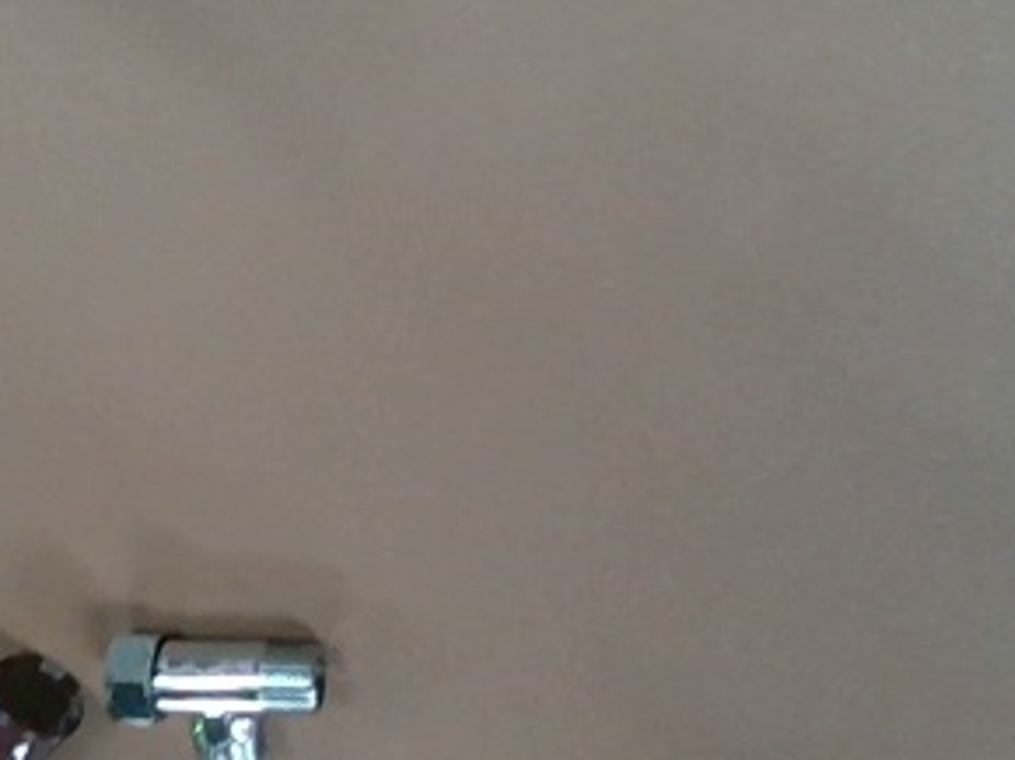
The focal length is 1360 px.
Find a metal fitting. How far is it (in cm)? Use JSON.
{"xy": [225, 681], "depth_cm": 36.4}
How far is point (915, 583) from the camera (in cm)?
33.4
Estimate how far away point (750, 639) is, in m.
0.349
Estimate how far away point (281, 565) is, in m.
0.364
